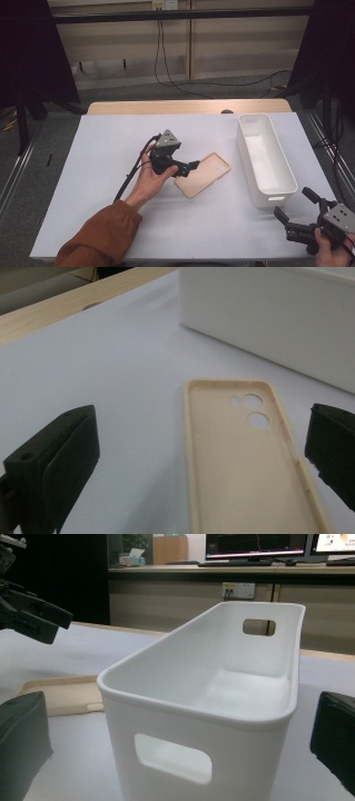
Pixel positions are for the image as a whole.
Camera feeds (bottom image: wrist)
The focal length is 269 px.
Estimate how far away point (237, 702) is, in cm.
30.6
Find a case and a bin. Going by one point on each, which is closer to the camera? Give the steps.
Case: at (62, 696), depth ≈ 33.0 cm
Bin: at (202, 720), depth ≈ 11.4 cm
Comparison: 11.4 < 33.0
Closer: bin
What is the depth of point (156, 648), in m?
0.200
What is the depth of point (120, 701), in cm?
13.1
